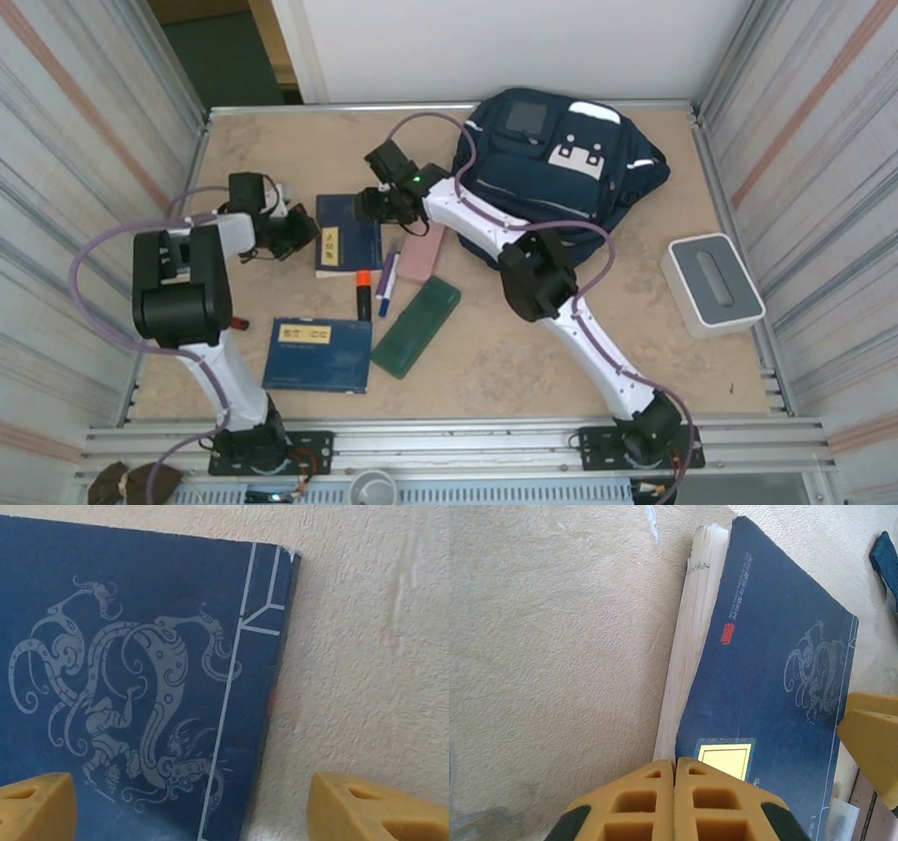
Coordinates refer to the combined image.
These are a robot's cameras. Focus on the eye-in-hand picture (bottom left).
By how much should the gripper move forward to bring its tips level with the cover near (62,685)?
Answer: 0.027 meters
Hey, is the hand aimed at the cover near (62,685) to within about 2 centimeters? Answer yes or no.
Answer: no
